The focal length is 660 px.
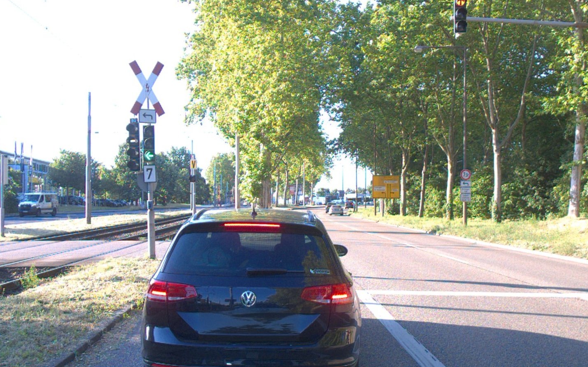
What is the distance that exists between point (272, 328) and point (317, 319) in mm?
345

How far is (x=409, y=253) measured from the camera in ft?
70.0

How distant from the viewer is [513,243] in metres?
25.9

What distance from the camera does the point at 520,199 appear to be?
5160 cm

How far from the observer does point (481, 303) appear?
1059 cm

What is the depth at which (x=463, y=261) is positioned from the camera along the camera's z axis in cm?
1870

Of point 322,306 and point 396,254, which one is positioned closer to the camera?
point 322,306

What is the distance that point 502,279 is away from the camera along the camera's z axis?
46.1ft

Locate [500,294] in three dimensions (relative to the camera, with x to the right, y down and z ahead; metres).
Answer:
(3.59, 1.85, 11.56)

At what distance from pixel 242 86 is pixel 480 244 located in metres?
20.8

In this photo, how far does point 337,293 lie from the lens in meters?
4.87

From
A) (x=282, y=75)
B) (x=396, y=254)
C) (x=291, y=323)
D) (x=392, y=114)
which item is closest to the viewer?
(x=291, y=323)

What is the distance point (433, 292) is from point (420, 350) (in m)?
4.61

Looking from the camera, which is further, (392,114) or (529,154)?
(392,114)

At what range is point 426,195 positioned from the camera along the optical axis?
7703 centimetres

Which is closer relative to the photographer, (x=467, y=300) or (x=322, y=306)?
(x=322, y=306)

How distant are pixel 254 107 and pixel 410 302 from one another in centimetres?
3156

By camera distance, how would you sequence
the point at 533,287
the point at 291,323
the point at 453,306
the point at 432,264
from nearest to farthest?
the point at 291,323 < the point at 453,306 < the point at 533,287 < the point at 432,264

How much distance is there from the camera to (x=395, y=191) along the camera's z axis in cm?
6785

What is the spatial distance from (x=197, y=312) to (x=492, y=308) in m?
6.43

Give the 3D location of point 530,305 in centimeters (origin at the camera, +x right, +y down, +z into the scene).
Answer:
(370, 182, 1036)

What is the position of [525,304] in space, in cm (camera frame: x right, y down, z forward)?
(364, 182, 1042)

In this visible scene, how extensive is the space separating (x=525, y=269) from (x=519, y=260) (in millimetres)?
2877
